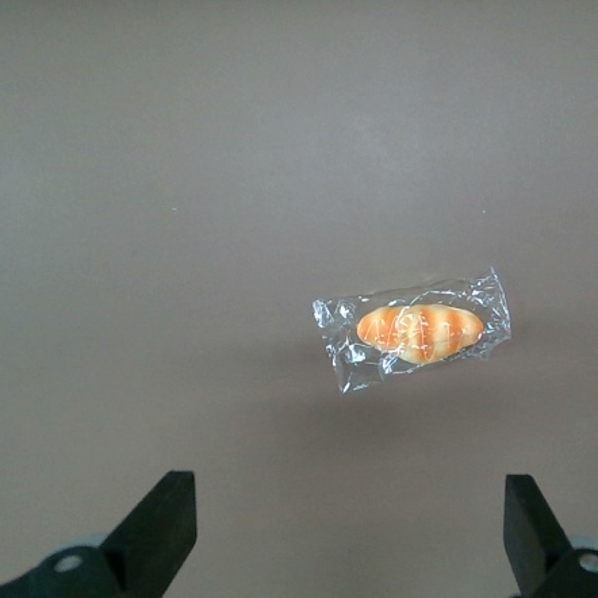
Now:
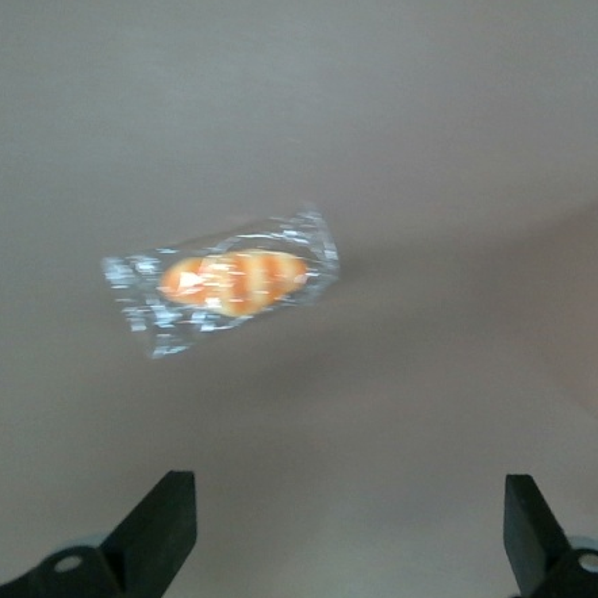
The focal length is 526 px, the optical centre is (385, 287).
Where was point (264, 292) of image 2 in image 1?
[445, 344]
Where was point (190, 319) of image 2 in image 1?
[378, 361]
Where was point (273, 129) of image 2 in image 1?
[469, 202]
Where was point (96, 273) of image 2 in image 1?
[307, 313]
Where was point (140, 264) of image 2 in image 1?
[343, 308]
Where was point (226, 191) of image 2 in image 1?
[422, 252]
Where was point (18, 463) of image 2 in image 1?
[218, 468]
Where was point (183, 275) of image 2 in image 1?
[377, 321]
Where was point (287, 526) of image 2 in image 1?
[434, 571]
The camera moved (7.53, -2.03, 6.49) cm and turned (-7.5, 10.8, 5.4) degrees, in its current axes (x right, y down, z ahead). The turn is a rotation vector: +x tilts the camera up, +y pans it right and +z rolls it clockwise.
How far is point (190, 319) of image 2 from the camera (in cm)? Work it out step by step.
Same point in image 1: (378, 361)
Lens distortion: small
Without the rotation = (378, 361) rotated by (7.5, -10.8, -5.4) degrees = (282, 297)
Parallax in x = 282 − 190 = 92 px
Pixels from centre = 282 − 385 = -103 px
Depth = (focal length × move right − pixels from centre × move ahead) ÷ parallax = (526 × 7.53 − (-103) × 6.49) ÷ 92 = (3960.78 − (-668.47)) ÷ 92 = 4629.25 ÷ 92 = 50.3 cm
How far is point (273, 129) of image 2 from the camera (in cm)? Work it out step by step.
Same point in image 1: (469, 202)
Lens distortion: small
Without the rotation = (469, 202) rotated by (7.5, -10.8, -5.4) degrees = (358, 128)
Parallax in x = 358 − 273 = 85 px
Pixels from centre = 358 − 385 = -27 px
Depth = (focal length × move right − pixels from centre × move ahead) ÷ parallax = (526 × 7.53 − (-27) × 6.49) ÷ 85 = (3960.78 − (-175.23)) ÷ 85 = 4136.01 ÷ 85 = 48.7 cm
